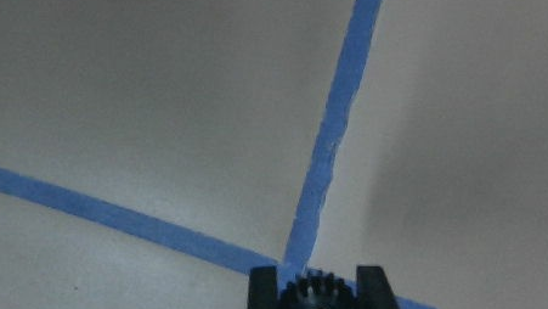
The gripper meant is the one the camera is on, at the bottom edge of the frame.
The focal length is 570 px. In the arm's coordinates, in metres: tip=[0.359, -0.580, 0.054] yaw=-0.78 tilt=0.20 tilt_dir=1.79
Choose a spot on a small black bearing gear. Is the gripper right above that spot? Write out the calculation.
Small black bearing gear: at (316, 304)
Going straight down, the gripper lands at: (316, 302)
Gap right in the picture ≈ 0.002 m
Gap up in the picture ≈ 0.004 m
Picture right, in the arm's axes = (cos(yaw), sin(yaw)) = (cos(-0.78), sin(-0.78)) = (0.711, -0.703)
Picture up, in the arm's axes = (-sin(yaw), cos(yaw)) = (0.703, 0.711)
Move = gap right × picture right + gap up × picture up = 0.002 × (0.711, -0.703) + 0.004 × (0.703, 0.711) = (0.004, 0.001) m
Goal = tip + move = (0.359, -0.580) + (0.004, 0.001) = (0.363, -0.579) m
Distance to move = √(0.004² + 0.001²) = 0.004 m
Lined up (within 0.02 m)? 0.004 < 0.02, so yes
